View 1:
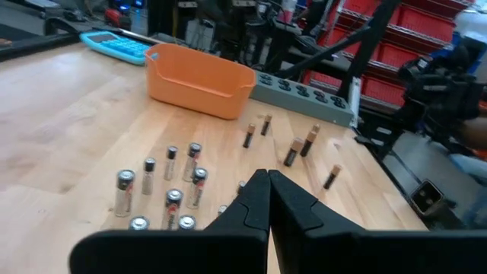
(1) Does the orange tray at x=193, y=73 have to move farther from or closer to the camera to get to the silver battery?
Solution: closer
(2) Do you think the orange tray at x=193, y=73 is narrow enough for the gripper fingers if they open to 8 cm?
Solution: nope
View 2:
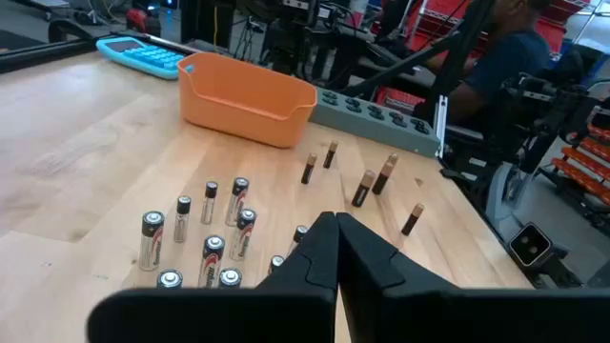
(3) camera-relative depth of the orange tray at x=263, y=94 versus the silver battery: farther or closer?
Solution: farther
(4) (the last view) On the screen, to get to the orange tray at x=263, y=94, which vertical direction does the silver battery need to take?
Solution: up
